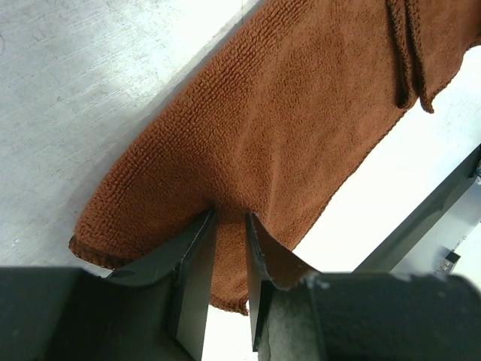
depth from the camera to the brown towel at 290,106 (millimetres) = 142
